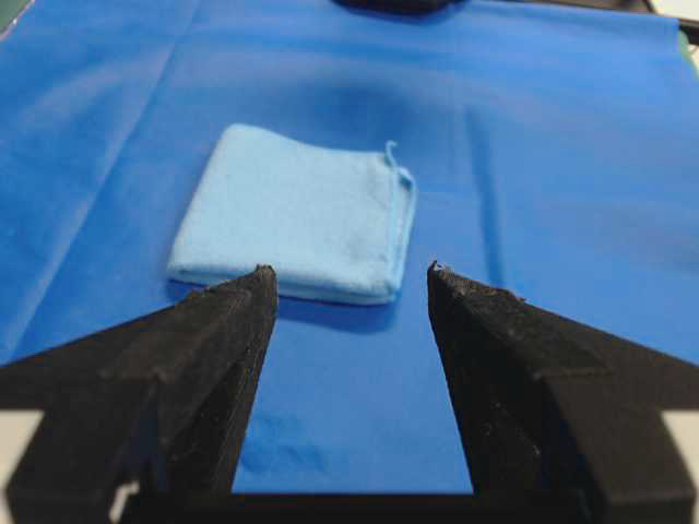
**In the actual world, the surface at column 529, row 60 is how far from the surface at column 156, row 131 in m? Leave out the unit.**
0.380

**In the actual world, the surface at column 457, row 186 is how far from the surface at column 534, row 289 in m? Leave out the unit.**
0.114

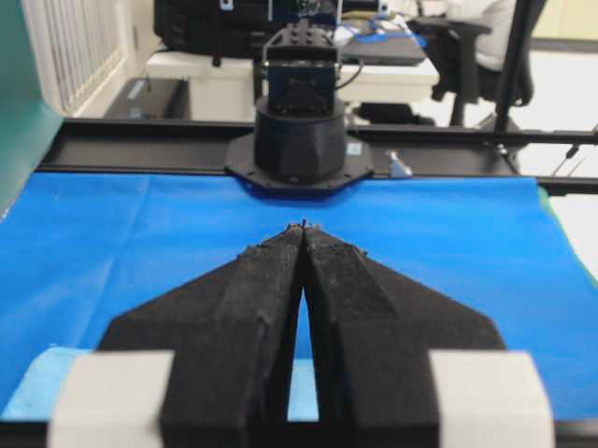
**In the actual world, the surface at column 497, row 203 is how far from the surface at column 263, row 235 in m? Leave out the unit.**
0.309

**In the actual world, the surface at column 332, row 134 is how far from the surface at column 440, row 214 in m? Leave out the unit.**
0.172

